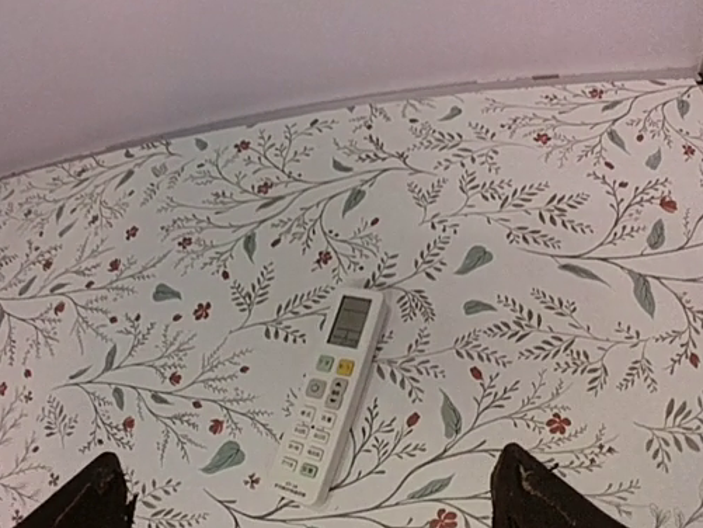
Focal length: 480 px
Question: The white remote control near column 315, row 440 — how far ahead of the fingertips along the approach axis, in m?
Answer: It's 0.131 m.

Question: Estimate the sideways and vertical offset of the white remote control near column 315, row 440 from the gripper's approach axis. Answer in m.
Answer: Move the gripper 0.007 m to the right and 0.141 m down.

